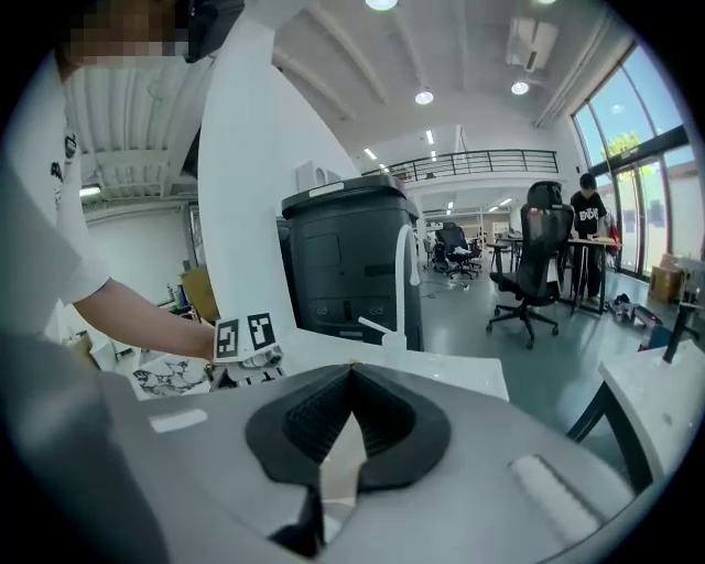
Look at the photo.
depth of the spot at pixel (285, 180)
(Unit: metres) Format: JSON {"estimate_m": 1.61}
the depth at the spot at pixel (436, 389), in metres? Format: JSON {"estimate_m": 0.07}
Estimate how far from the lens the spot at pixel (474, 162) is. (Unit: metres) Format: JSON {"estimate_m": 3.60}
